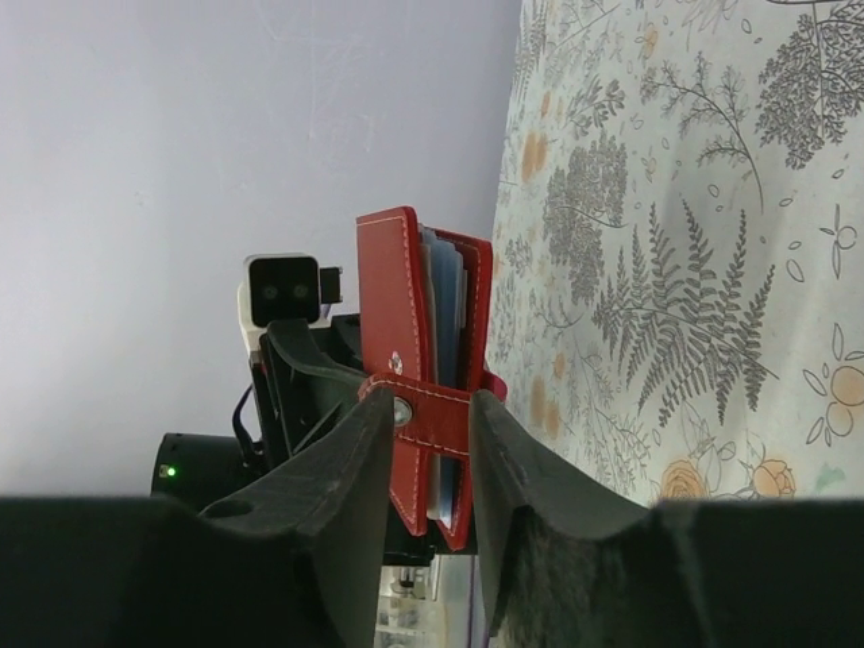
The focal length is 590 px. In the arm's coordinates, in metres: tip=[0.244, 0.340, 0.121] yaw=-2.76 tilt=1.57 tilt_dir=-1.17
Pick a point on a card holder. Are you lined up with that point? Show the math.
Card holder: at (393, 309)
Going straight down, the gripper lands at: (843, 427)
Offset right in the image: about -0.021 m
Offset up in the image: about 0.047 m
Image right, in the arm's axes = (cos(yaw), sin(yaw)) = (cos(-2.76), sin(-2.76)) = (-0.928, -0.372)
Image up, in the arm's axes = (-sin(yaw), cos(yaw)) = (0.372, -0.928)
Move = offset right * image right + offset up * image up = -0.021 * (-0.928, -0.372) + 0.047 * (0.372, -0.928) = (0.037, -0.036) m
Goal = tip + move = (0.244, 0.340) + (0.037, -0.036) = (0.281, 0.304) m
Distance to move = sqrt(0.037^2 + (-0.036)^2) = 0.052 m
Lined up (within 0.02 m)? 0.052 >= 0.02, so no
